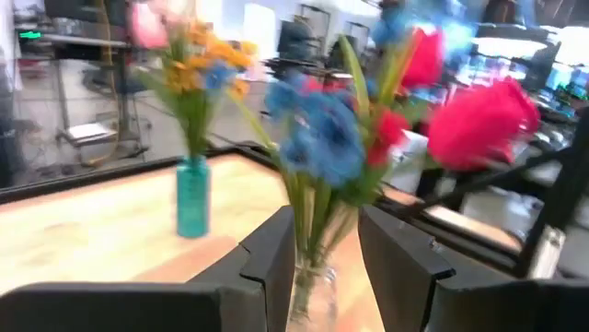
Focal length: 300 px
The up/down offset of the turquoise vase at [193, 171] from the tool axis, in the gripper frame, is 4 inches down.
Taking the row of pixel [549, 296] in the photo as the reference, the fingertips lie above it.
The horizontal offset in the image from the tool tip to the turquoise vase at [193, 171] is 7 inches to the left.
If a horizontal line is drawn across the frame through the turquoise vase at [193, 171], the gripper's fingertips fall below it.
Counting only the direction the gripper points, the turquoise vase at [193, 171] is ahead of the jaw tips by 13 inches.
